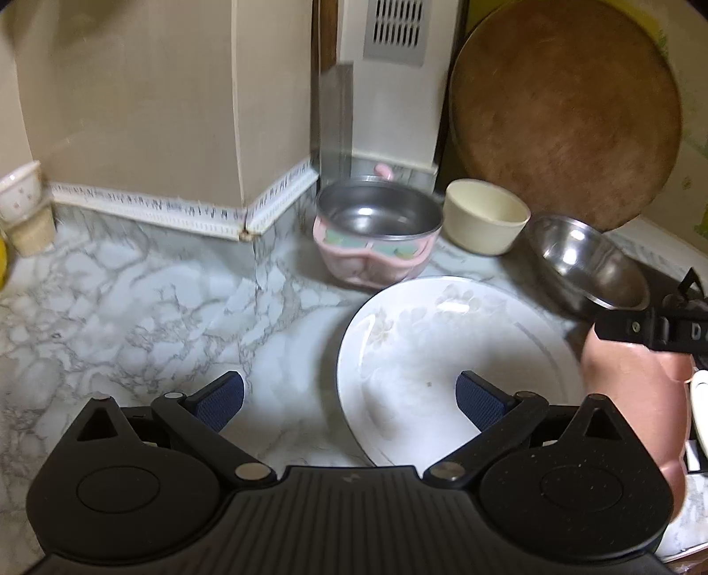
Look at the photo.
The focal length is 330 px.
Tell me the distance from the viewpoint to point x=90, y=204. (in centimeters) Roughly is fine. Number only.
33
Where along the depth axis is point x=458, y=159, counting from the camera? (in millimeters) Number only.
427
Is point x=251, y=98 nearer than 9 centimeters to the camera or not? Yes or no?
No
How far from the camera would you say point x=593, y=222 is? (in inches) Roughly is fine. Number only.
16
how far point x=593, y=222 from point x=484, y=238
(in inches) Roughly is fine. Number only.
9
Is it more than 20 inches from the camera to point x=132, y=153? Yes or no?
No
